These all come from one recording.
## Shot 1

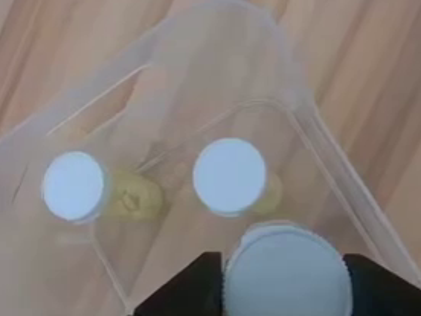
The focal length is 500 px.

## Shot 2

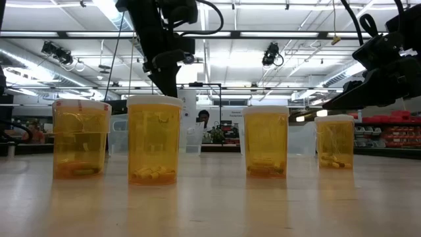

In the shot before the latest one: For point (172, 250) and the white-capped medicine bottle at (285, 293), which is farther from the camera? Measured from the camera, the farther of point (172, 250) and the white-capped medicine bottle at (285, 293) is point (172, 250).
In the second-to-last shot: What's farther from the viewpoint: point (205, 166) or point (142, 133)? Given point (205, 166) and point (142, 133), the farther one from the lens is point (142, 133).
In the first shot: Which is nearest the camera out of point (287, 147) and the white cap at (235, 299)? Of point (287, 147) and the white cap at (235, 299), the one in front from the camera's view is the white cap at (235, 299).
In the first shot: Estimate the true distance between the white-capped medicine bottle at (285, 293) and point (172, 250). Point (172, 250) lies at a distance from the white-capped medicine bottle at (285, 293) of about 14.8 centimeters.
